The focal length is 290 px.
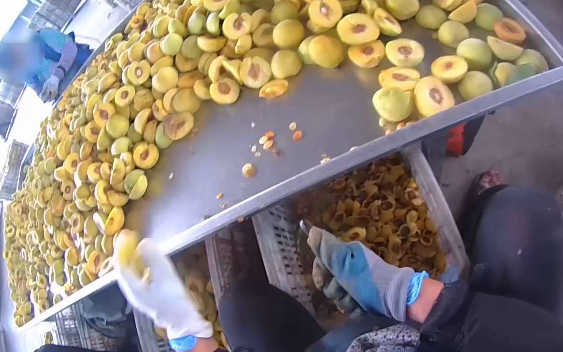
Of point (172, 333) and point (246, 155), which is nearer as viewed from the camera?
point (172, 333)

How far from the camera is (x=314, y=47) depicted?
0.465m

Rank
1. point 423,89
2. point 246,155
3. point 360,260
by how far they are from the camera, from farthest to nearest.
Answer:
point 246,155, point 423,89, point 360,260

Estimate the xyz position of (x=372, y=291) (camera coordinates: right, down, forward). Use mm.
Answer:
(95, 122, 279)

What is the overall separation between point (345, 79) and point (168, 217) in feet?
1.381

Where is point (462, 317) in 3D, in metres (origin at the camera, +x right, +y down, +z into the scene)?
(0.173, 0.133, 0.216)

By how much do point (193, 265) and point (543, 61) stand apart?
36.31 inches

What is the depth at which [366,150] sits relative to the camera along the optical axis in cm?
35.2

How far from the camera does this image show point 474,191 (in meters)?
0.655

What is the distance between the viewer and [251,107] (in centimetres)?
54.6

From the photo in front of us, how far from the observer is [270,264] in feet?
1.799

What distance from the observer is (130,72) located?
612mm

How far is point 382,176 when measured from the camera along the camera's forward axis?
0.664 metres

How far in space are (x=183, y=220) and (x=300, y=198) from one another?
35.1 centimetres

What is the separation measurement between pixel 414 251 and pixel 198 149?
50.5 centimetres

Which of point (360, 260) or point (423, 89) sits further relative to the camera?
point (423, 89)

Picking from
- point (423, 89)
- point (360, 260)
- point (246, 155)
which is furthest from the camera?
point (246, 155)

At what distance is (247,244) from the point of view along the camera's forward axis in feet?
2.625

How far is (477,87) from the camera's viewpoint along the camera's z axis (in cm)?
33.4

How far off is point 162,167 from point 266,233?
0.907ft

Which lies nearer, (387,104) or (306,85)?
(387,104)

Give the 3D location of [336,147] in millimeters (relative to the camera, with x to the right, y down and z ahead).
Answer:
(83, -44, 438)

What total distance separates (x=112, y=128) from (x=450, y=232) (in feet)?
2.537
